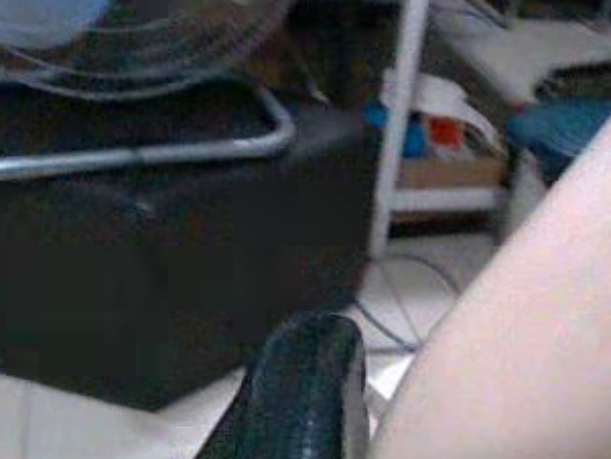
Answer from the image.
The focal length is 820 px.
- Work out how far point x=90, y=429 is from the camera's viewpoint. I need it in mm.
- I'd say 903 mm.
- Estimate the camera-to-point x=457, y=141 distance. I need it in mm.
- It's about 1249 mm away.
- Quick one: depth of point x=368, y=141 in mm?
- Close to 1004 mm.
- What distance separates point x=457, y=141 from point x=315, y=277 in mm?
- 367 mm or so.
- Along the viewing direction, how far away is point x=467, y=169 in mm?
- Around 1221 mm.
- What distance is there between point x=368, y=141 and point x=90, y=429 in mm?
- Estimated: 462 mm.
